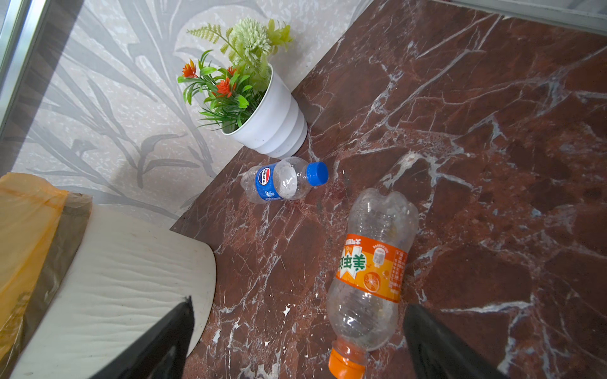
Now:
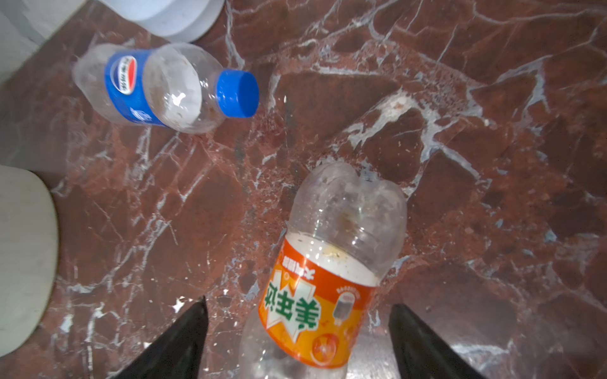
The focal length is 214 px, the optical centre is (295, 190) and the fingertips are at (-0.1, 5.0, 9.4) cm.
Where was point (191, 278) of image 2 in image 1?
[294, 290]
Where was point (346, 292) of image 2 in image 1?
[379, 247]
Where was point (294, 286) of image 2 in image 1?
[351, 250]
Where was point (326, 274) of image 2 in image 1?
[366, 239]
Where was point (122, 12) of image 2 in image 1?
[259, 151]
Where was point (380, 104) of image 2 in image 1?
[399, 161]
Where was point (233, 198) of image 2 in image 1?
[317, 233]
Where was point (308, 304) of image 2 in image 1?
[359, 257]
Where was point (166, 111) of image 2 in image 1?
[281, 190]
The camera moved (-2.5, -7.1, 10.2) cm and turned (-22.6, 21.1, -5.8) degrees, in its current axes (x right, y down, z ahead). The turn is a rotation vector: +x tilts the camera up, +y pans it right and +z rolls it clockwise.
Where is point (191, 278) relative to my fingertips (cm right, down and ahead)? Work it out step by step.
In image 1: (294, 290)
Lens distortion: small
Without the rotation = (294, 290) rotated by (22.6, -21.1, 5.8) degrees = (209, 198)
Parallax in y = 198 − 278 = -80 px
Pixels from centre = 198 − 190 = 8 px
Depth = (focal length × move down − pixels from centre × move ahead) / parallax = (214 × (-7.1) − 8 × 10.2) / (-80) = (-1519.4 − 81.6) / (-80) = -1601 / (-80) = 20.0 cm
Right of the camera ≈ -9.7 cm
Down from the camera ≈ 7.7 cm
Offset = (right, down, depth) − fingertips = (-9.7, 7.7, 20.0) − (-0.1, 5.0, 9.4) = (-9.6, 2.7, 10.6) cm
Is that point where the fingertips would close? no
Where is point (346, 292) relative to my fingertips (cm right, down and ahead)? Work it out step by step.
In image 1: (379, 247)
Lens distortion: small
Without the rotation = (379, 247) rotated by (22.6, -21.1, 5.8) degrees = (293, 163)
Parallax in y = 163 − 292 = -129 px
Pixels from centre = 163 − 190 = -27 px
Depth = (focal length × move down − pixels from centre × move ahead) / parallax = (214 × (-7.1) − (-27) × 10.2) / (-129) = (-1519.4 − (-275.4)) / (-129) = -1244 / (-129) = 9.6 cm
Right of the camera ≈ 2.3 cm
Down from the camera ≈ 4.3 cm
Offset = (right, down, depth) − fingertips = (2.3, 4.3, 9.6) − (-0.1, 5.0, 9.4) = (2.4, -0.7, 0.2) cm
Is that point where the fingertips would close? maybe
